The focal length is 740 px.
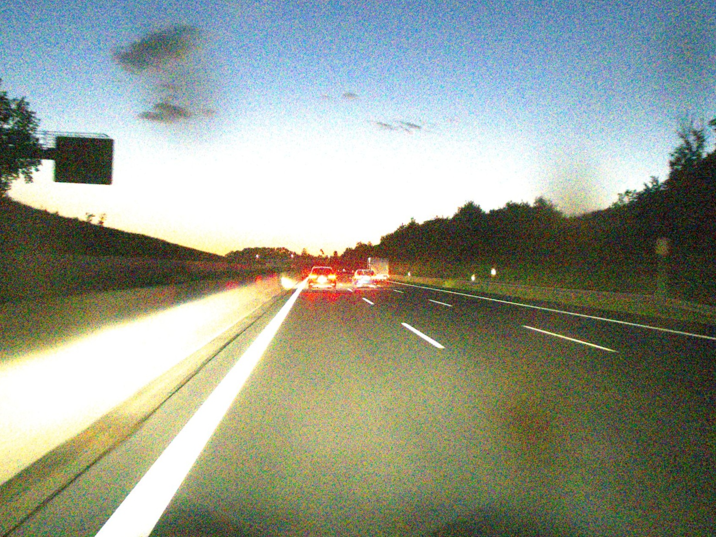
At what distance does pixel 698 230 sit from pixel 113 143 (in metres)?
36.5

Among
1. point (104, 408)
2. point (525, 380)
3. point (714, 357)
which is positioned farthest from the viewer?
point (714, 357)

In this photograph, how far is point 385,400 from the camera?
8.73 meters

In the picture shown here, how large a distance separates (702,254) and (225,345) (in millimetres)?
31118

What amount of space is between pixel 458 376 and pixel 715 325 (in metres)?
15.0

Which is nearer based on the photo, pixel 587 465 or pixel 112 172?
pixel 587 465

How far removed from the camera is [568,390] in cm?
972

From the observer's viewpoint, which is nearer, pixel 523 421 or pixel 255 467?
pixel 255 467

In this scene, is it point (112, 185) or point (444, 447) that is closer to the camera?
point (444, 447)

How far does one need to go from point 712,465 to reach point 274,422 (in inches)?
157

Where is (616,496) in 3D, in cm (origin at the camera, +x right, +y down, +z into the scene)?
(176, 148, 509)

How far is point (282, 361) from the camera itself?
12.2 meters

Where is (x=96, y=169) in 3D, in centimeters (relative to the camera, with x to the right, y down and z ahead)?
(-1705, -614, 4750)

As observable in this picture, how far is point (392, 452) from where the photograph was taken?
20.8 feet

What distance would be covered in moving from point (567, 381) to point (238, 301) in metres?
13.6

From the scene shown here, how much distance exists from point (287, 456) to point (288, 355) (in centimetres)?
710

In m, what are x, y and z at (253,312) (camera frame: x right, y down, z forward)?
(-3.59, 1.43, 25.13)

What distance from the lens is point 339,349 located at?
47.4 ft

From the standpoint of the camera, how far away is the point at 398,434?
6.94 m

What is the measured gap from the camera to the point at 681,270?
118ft

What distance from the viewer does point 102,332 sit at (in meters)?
8.18

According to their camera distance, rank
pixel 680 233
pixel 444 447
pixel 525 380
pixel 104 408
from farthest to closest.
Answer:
pixel 680 233 > pixel 525 380 > pixel 104 408 > pixel 444 447

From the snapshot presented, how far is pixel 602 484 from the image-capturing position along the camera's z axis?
18.0ft
